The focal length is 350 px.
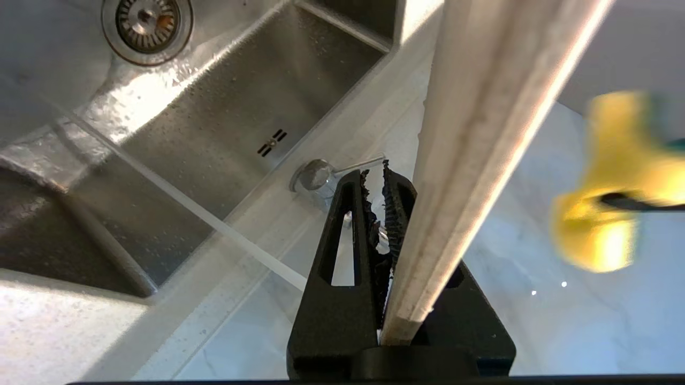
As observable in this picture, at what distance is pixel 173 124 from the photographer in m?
0.506

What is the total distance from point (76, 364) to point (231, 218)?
218 millimetres

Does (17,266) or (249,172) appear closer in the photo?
(17,266)

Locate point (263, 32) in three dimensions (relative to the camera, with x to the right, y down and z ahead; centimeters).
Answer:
(-13.2, -26.5, 56.9)

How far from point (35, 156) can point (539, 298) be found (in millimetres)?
696

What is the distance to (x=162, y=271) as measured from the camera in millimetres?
434

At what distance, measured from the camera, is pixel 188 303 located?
47.0 centimetres

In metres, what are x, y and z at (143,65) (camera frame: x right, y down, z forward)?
(-0.268, -0.172, 0.463)

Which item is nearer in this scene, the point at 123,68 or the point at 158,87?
the point at 123,68

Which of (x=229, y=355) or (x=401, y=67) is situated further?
(x=401, y=67)

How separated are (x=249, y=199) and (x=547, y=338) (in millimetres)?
458

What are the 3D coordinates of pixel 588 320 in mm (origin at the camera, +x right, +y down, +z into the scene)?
(351, 182, 485)

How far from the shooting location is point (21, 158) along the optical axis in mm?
404

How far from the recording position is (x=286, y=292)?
516mm

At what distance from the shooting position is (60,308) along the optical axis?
0.289m

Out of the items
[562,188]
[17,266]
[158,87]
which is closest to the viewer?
[17,266]

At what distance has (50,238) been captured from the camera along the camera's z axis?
14.61 inches

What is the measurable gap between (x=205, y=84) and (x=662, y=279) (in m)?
0.747

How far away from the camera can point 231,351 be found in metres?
0.485

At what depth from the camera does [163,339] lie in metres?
0.471

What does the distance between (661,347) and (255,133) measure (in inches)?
25.30

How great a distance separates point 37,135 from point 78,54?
0.109m

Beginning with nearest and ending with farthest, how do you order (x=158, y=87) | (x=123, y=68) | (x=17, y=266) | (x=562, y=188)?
1. (x=17, y=266)
2. (x=123, y=68)
3. (x=158, y=87)
4. (x=562, y=188)
